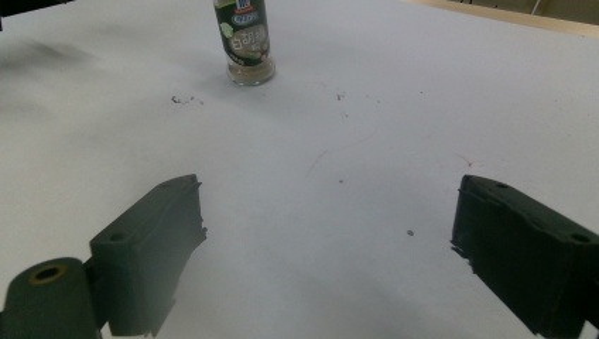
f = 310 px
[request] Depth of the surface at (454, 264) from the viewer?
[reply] About 0.137 meters.
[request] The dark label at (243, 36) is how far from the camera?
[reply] 0.226 meters, roughly.
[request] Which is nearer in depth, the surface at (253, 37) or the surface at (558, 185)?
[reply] The surface at (558, 185) sits closer.
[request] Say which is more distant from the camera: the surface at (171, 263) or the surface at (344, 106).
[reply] The surface at (344, 106) is further away.
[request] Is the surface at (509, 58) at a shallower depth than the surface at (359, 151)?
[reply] No.
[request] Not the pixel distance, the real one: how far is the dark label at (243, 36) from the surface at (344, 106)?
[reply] approx 0.091 meters
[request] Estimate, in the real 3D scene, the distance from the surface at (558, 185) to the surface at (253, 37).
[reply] Roughly 0.215 meters.
